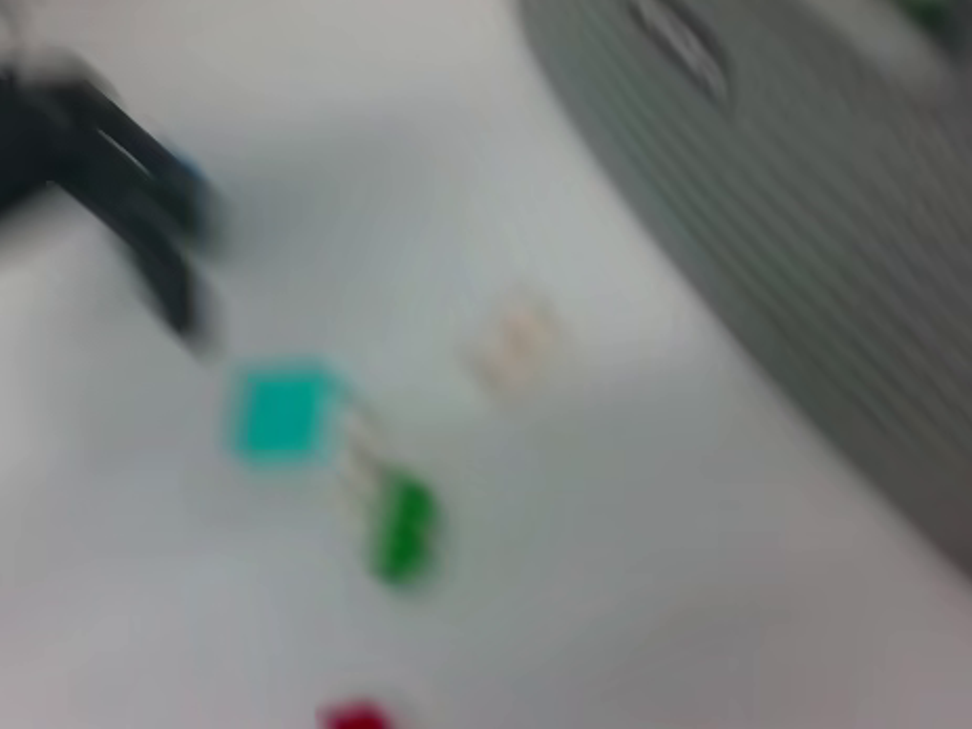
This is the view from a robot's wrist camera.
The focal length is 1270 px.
The green block seen at [404, 526]: how wide?
1.6 centimeters
How much is the distance from the green block seen at [404, 526] to the teal block seen at [278, 412]?
1) 5.9 centimeters
2) 3.2 centimeters
1
